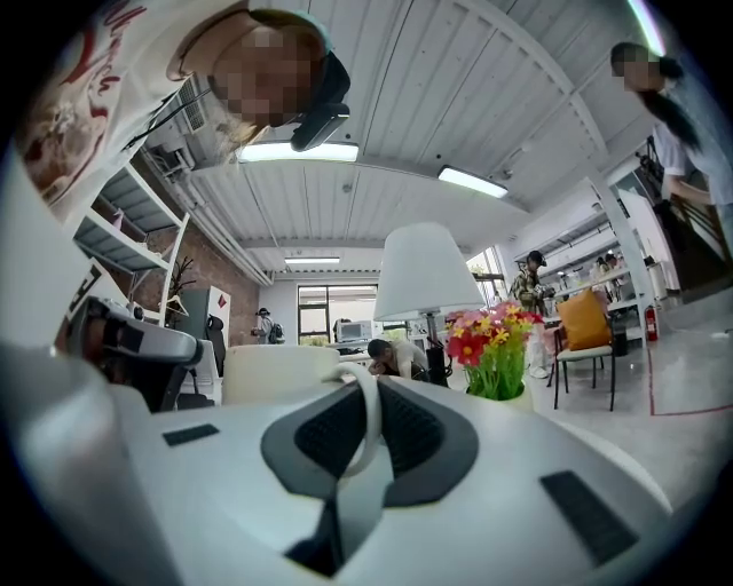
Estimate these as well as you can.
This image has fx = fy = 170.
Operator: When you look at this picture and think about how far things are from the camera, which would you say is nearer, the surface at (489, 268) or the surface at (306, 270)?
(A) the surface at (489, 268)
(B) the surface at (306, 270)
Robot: B
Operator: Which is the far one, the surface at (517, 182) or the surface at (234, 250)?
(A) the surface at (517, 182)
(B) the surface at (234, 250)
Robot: B
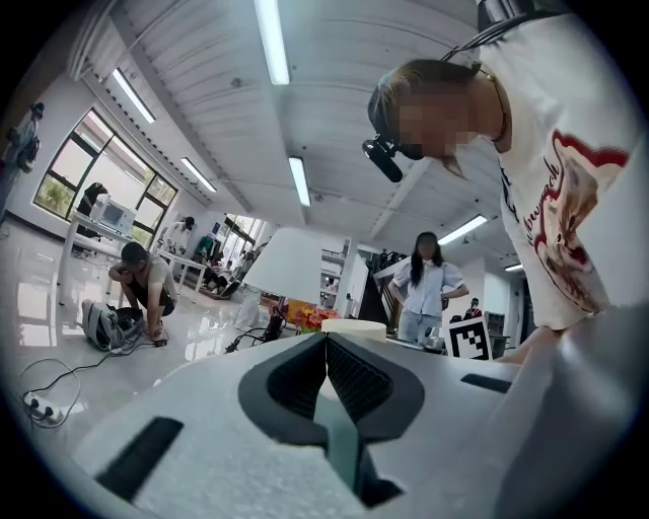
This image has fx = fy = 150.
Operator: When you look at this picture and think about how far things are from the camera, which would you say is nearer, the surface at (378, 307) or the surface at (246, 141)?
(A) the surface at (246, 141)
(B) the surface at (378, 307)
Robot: A
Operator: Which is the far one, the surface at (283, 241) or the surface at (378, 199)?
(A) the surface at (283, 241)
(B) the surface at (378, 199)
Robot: B
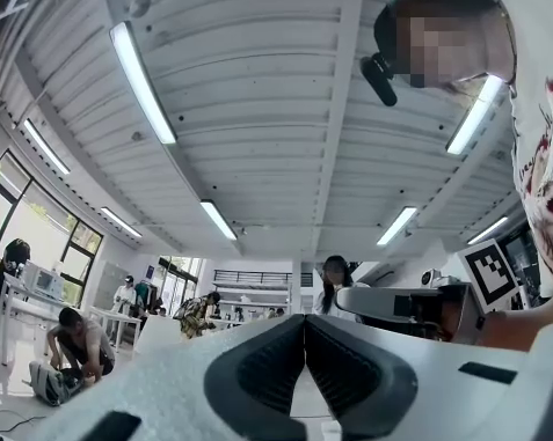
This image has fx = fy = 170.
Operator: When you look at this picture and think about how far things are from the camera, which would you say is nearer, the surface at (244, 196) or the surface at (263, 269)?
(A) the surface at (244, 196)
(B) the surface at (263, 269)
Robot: A
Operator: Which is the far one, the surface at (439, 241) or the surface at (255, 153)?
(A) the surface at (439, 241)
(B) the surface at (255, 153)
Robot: A
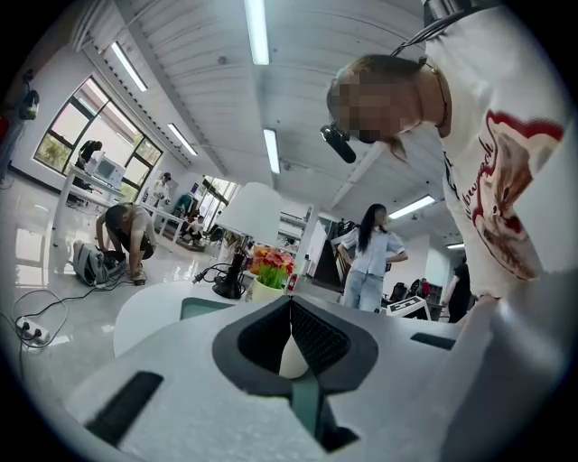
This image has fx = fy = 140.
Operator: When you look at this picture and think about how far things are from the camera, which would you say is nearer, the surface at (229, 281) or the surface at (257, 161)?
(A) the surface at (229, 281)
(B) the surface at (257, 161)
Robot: A
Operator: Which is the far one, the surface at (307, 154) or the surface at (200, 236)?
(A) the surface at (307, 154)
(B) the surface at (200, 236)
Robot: B
